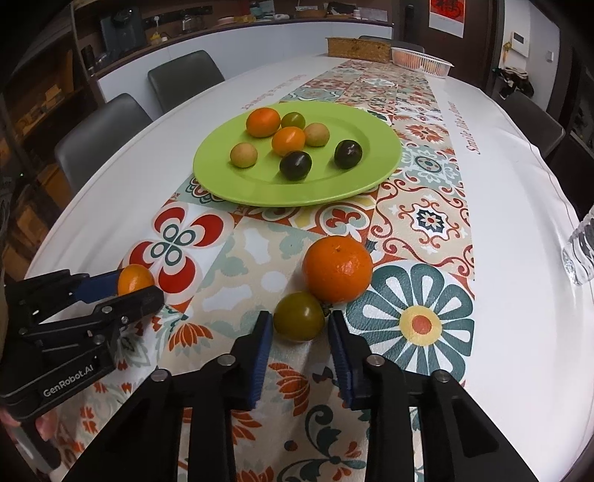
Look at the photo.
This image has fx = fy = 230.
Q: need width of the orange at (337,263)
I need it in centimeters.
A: 3.8 cm
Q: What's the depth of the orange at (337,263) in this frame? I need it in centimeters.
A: 11.6 cm
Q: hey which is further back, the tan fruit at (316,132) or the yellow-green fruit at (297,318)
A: the tan fruit
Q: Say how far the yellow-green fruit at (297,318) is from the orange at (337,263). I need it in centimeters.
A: 3.4 cm
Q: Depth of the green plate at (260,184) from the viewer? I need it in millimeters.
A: 185 mm
